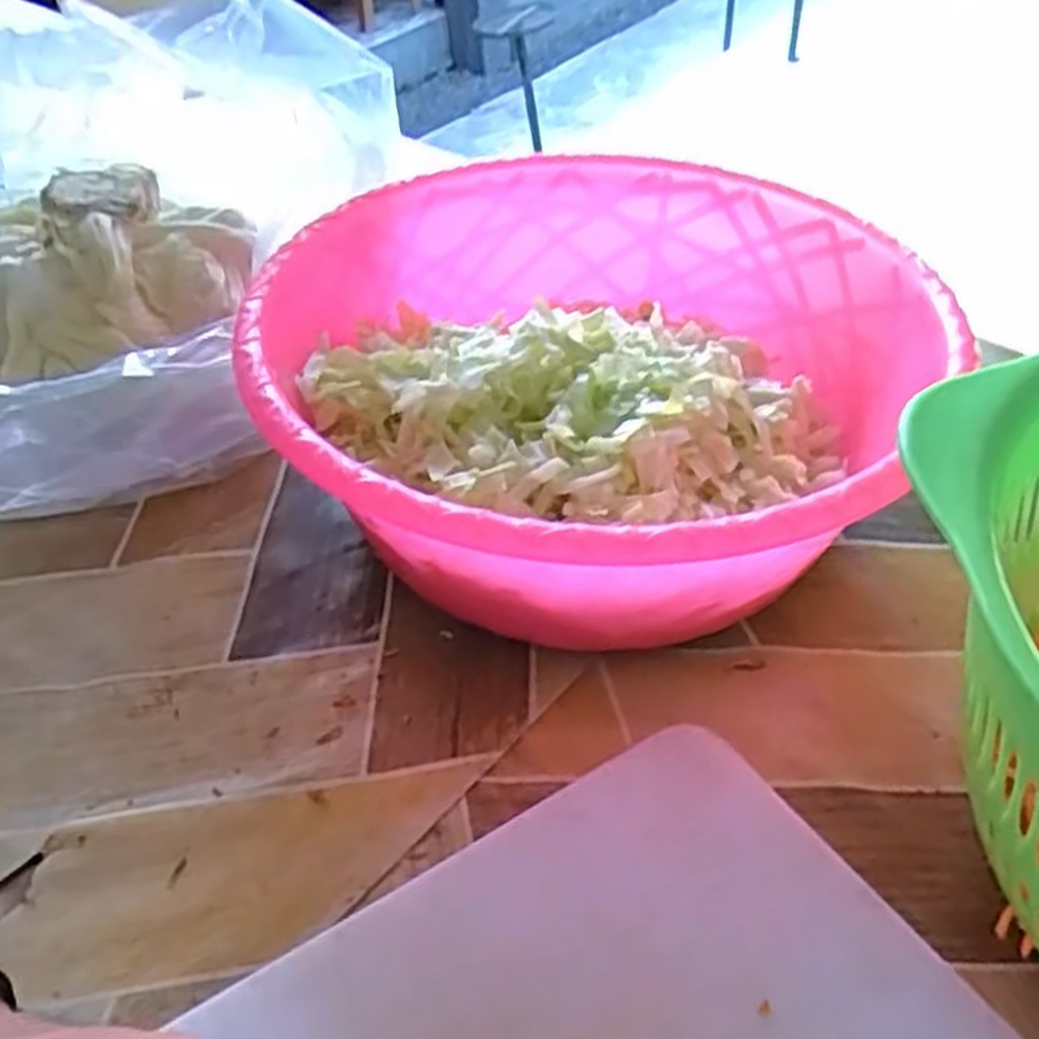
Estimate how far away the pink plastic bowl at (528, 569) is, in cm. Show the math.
Edge pixels: (234, 364), (977, 364)
Actual size ≈ 27.7 cm
Apparent size = 977 - 234 = 743 px
Focal length ≈ 1010 px
Distance = focal length × actual size / apparent size = 1010 × 27.7 / 743 = 37.7 cm
